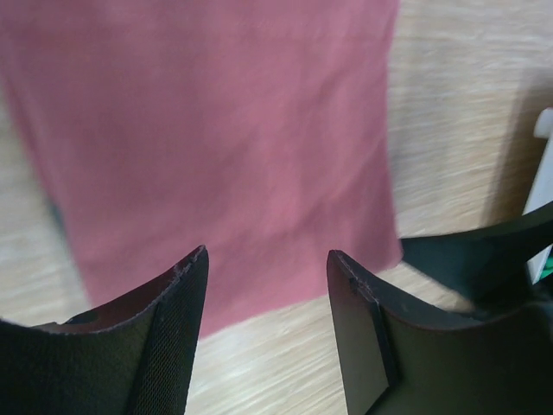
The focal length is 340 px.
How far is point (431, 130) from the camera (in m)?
0.295
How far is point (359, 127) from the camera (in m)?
0.236
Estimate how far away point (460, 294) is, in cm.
25.5
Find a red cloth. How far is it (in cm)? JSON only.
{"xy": [219, 124], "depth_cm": 19.0}
